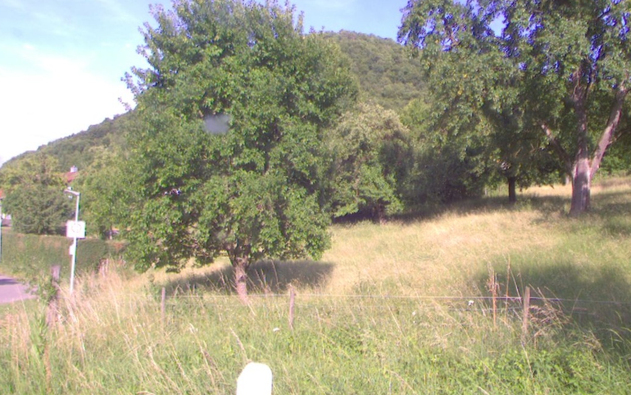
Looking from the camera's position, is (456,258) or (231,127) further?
(456,258)

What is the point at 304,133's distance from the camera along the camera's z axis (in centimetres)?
1430

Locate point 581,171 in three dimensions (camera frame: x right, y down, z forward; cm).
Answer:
(1207, -118, 2635)

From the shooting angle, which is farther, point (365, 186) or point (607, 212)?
point (365, 186)

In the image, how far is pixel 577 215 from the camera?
2518cm

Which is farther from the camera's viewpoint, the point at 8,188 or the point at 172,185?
the point at 8,188

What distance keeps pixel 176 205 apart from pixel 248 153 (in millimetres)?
2208

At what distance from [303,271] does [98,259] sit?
14.0 metres

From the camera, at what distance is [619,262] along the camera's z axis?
1439 centimetres

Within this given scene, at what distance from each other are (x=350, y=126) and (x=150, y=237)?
26388 mm

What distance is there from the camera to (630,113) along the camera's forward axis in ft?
97.0

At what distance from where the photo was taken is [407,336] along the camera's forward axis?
7.03 meters

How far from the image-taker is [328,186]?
1622 cm

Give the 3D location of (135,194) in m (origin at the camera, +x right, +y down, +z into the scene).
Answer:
(-4.18, -0.05, 14.38)

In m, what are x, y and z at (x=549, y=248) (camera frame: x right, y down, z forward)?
(7.14, 1.50, 17.66)

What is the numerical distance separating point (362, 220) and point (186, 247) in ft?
89.1

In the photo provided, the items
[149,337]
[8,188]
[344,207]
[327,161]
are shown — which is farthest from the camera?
[8,188]

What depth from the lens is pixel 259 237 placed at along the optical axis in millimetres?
13405

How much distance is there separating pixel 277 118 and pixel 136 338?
670 cm

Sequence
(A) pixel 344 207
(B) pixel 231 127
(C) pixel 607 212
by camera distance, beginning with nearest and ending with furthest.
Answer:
(B) pixel 231 127, (C) pixel 607 212, (A) pixel 344 207

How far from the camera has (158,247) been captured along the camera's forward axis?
43.9 ft

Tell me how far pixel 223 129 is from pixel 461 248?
10.6 meters

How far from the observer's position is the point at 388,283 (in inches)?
659
